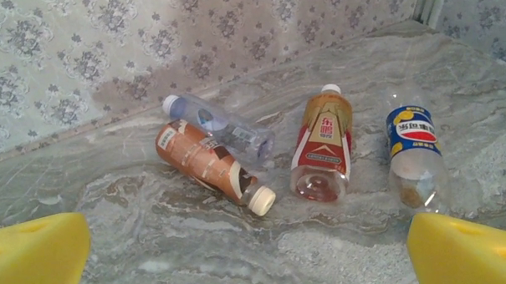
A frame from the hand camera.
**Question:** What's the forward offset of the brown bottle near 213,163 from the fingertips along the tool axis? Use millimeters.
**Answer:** 256 mm.

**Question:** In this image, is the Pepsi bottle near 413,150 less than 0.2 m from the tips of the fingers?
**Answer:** Nope.

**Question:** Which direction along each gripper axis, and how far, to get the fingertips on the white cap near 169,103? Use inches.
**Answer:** Using the gripper's own axes, the move from the fingertips to the white cap near 169,103 is 4.6 in left, 5.3 in down and 15.0 in forward.

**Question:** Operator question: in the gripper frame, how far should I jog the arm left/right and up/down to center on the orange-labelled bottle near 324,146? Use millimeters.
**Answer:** It's 90 mm right and 130 mm down in the gripper's frame.

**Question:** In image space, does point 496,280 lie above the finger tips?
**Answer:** Nope.

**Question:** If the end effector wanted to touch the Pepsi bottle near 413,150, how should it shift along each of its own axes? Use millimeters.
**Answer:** The hand-frame displacement from the fingertips to the Pepsi bottle near 413,150 is 192 mm right, 133 mm down and 251 mm forward.

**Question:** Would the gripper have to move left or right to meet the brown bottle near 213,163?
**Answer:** Left, I think.

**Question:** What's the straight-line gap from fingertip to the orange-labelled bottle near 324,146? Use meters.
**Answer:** Around 0.300 m, I'd say.

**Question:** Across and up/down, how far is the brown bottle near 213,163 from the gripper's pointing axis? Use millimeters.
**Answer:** In the tool frame, pointing the fingers straight at the brown bottle near 213,163 calls for a shift of 39 mm left and 155 mm down.

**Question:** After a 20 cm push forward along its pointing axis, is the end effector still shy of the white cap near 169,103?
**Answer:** Yep.

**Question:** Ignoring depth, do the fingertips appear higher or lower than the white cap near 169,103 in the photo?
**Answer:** In the photo, the fingertips appear lower than the white cap near 169,103.

